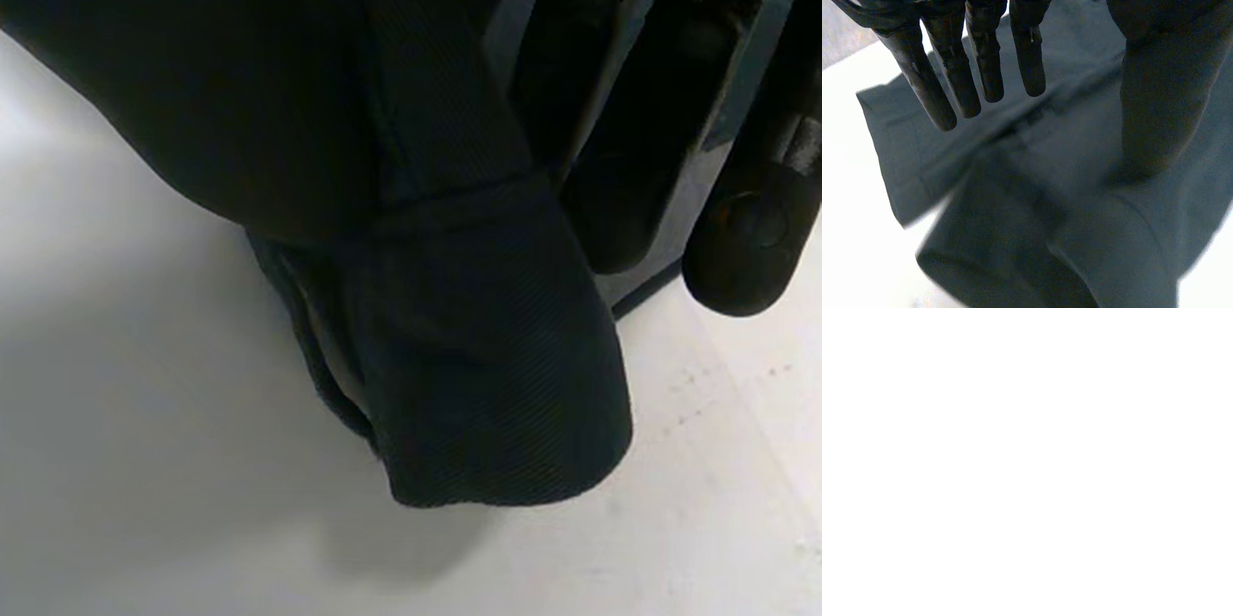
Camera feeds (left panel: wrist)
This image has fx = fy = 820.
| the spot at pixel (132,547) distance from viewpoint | 139 millimeters. |
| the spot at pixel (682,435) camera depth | 193 millimeters. |
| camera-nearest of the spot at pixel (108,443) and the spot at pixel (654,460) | The spot at pixel (108,443). |
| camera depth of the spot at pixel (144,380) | 151 millimeters. |
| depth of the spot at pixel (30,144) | 163 millimeters. |
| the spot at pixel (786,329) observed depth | 226 millimeters. |
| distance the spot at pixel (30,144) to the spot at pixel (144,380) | 53 millimeters. |
